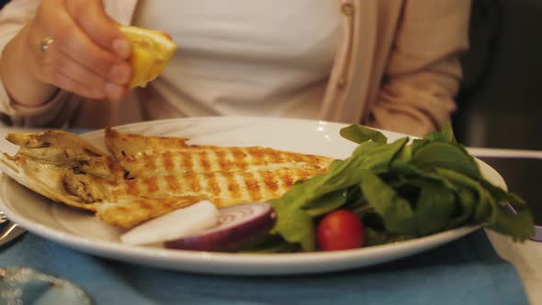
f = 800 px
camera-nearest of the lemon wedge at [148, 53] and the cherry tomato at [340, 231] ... cherry tomato
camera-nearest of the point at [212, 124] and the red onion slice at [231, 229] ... red onion slice at [231, 229]
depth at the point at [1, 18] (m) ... 0.750
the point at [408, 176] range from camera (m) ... 0.453
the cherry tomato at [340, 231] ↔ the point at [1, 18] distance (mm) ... 458
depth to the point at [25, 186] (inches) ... 19.9
